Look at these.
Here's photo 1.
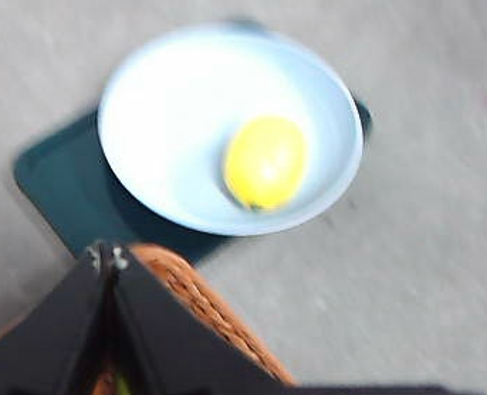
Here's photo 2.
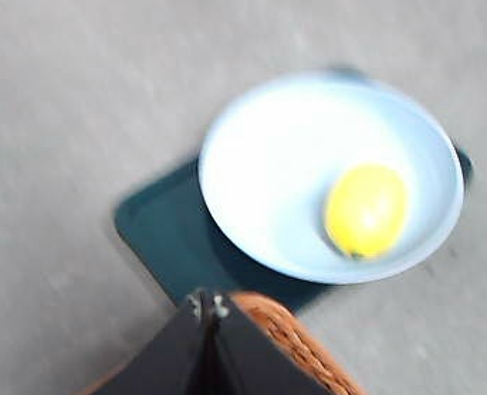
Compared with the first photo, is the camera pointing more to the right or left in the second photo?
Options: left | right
left
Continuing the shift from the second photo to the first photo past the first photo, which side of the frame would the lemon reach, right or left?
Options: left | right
left
